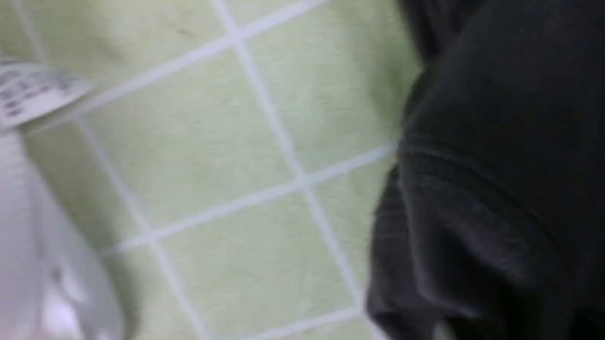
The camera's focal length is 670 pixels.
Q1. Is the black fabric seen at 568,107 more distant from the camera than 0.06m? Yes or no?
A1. yes

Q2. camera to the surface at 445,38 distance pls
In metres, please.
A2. 0.154

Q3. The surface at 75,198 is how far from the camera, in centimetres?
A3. 17.8

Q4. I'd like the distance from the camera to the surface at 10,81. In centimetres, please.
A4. 14.3

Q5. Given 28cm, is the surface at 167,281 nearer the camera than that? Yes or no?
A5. yes

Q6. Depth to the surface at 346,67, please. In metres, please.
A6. 0.166

